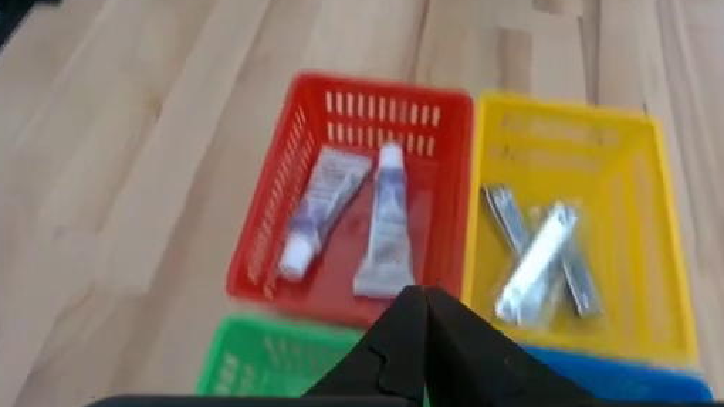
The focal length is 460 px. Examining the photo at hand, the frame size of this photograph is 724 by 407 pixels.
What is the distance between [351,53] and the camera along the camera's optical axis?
38.4 centimetres

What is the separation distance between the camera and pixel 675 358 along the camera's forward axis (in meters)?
0.20

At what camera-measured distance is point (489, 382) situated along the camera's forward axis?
61 millimetres

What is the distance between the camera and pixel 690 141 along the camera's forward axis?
13.18 inches

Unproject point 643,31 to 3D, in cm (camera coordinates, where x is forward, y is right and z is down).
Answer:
(39.5, 24.8, -15.1)

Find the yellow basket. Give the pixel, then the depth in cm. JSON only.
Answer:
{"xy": [575, 138], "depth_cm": 29.2}

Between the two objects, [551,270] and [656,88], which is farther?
[656,88]

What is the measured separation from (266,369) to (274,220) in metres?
0.08

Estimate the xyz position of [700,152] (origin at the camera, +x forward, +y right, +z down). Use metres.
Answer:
(0.330, 0.254, -0.039)

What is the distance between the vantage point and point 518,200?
0.31 m

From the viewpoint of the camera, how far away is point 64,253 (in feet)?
0.98

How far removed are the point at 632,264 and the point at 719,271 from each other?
0.08 m

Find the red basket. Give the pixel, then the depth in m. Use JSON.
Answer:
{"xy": [362, 194], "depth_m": 0.310}

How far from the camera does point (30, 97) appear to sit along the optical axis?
0.36 metres

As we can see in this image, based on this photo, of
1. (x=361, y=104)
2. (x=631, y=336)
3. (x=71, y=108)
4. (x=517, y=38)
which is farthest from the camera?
(x=517, y=38)

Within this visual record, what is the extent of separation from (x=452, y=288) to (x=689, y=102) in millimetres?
280

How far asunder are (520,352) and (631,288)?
0.746ft

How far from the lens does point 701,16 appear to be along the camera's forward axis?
404 mm

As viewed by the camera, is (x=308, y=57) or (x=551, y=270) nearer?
(x=551, y=270)
